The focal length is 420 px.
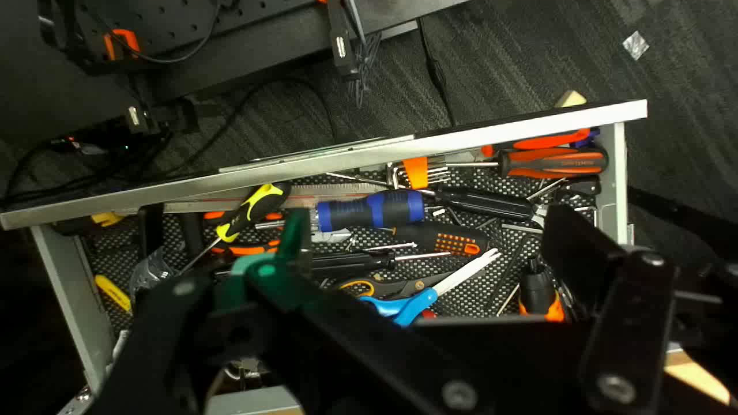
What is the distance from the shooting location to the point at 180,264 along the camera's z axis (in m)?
0.537

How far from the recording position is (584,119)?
17.42 inches

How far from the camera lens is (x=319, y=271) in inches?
20.53

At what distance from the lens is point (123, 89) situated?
51.5 cm

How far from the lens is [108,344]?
0.570m

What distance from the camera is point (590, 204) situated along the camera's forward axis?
0.514m

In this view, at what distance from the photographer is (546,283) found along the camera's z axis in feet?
1.639
